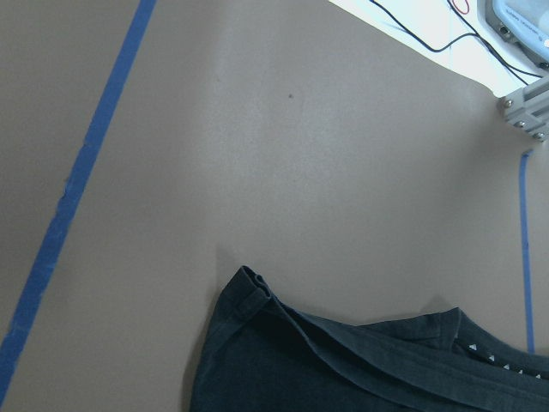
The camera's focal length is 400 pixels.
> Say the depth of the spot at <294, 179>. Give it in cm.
29.8 cm
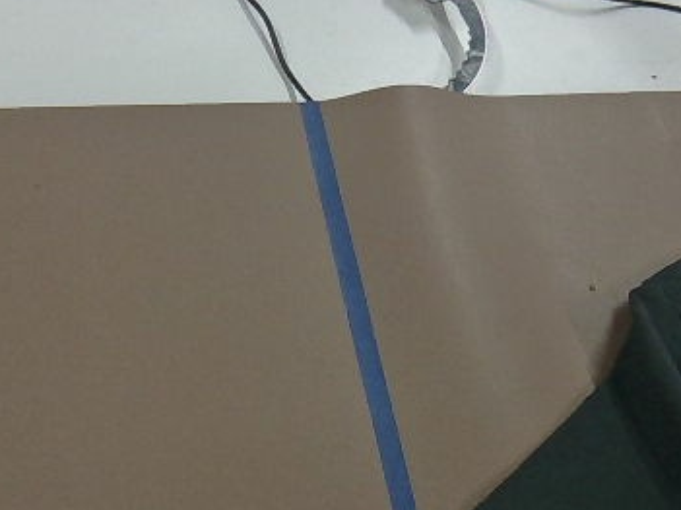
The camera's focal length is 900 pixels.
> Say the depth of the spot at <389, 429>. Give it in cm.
37.7 cm
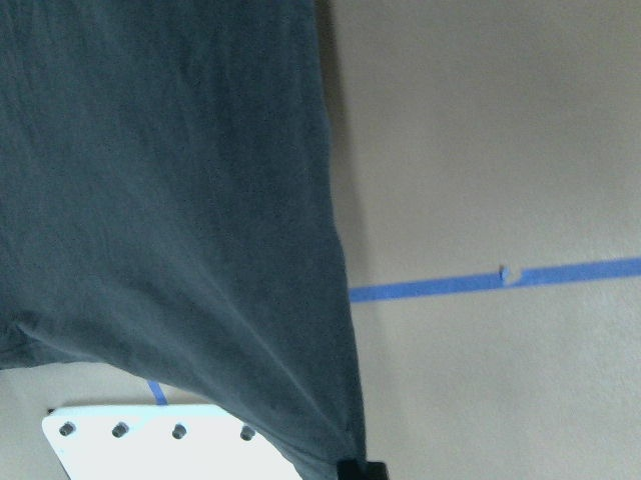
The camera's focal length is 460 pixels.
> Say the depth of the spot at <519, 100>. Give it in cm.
21.0 cm
